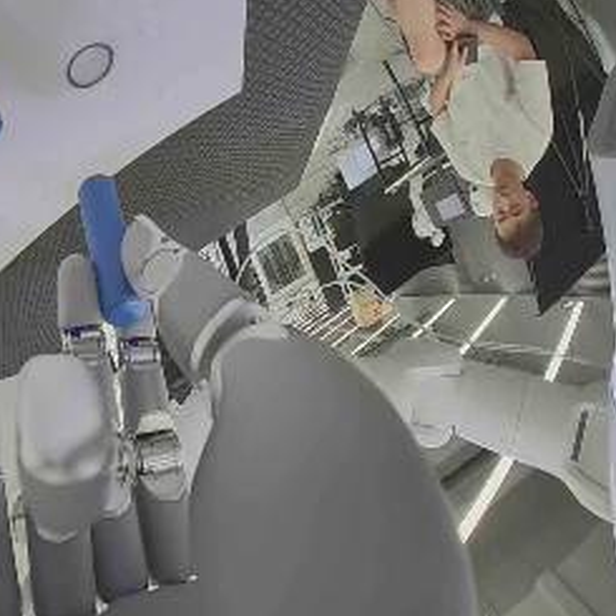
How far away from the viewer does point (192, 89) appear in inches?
7.61

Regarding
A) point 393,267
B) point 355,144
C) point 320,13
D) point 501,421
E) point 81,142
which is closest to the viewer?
point 81,142

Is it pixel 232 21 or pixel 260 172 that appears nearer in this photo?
pixel 232 21

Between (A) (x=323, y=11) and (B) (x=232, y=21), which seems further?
(A) (x=323, y=11)

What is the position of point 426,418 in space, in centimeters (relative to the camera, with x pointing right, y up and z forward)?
(16.2, -11.1, 44.3)

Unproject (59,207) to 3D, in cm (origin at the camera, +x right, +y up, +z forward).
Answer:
(-16.9, 6.5, 19.3)

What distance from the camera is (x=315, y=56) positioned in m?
0.26

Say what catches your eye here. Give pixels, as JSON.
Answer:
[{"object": "short blue pin", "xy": [106, 247]}, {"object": "thin dark ring", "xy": [89, 66]}]

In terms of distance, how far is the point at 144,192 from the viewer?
27.1 centimetres

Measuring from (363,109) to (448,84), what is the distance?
1649mm

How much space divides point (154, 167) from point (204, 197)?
135 mm

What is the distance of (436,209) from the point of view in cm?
259.3

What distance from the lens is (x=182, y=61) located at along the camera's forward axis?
164mm

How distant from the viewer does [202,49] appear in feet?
0.55

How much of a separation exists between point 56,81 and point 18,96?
18mm

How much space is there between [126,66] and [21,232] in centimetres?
13.0

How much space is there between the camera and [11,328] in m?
0.30

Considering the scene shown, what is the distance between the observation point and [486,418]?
408mm
